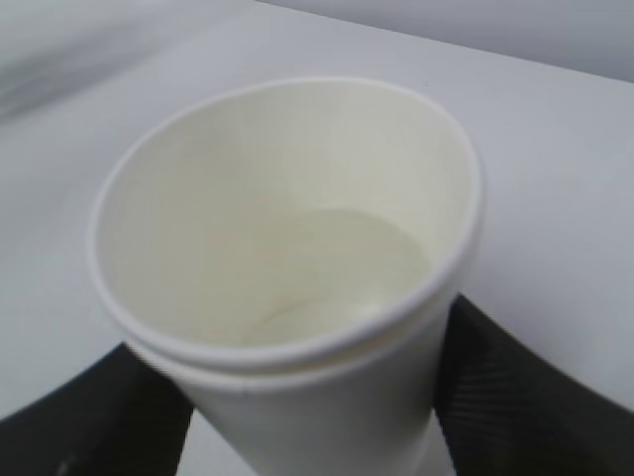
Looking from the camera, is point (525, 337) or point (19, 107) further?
point (19, 107)

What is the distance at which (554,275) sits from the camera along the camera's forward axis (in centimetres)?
18.1

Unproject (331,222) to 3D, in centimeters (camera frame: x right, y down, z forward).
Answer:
(0.3, 0.1, 13.2)

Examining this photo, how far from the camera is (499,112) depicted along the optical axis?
269mm

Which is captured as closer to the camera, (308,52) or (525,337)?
(525,337)

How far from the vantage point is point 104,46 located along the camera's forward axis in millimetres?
444

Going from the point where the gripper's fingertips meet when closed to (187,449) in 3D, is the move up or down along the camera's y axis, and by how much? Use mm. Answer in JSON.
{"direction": "down", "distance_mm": 46}

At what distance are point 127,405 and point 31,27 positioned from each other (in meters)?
0.572

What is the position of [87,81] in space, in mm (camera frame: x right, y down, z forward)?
(-184, -110, 390)

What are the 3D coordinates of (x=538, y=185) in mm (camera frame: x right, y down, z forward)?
(98, -15, 219)

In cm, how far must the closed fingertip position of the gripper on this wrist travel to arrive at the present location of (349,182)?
3.6

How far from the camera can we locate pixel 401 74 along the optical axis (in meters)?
0.323

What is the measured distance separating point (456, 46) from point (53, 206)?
277mm

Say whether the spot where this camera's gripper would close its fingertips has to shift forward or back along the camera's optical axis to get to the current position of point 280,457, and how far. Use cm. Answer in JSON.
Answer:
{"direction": "back", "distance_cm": 2.7}

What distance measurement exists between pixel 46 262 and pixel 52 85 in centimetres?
22.1

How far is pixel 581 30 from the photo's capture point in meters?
0.293

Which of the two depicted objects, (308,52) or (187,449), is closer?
(187,449)

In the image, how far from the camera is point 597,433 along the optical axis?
0.065 metres

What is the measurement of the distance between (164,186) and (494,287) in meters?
0.129

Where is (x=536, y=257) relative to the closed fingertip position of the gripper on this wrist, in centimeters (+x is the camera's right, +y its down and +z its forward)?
(8.5, -1.1, 6.7)

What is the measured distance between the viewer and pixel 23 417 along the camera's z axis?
69 mm

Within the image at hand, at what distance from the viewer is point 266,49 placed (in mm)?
390

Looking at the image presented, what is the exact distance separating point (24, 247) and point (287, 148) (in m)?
0.192

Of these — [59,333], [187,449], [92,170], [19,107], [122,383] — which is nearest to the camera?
[122,383]

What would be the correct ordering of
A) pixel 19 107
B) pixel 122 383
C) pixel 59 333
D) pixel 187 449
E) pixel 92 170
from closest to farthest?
1. pixel 122 383
2. pixel 187 449
3. pixel 59 333
4. pixel 92 170
5. pixel 19 107

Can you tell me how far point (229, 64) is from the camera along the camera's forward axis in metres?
0.377

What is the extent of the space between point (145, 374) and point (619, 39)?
0.311 metres
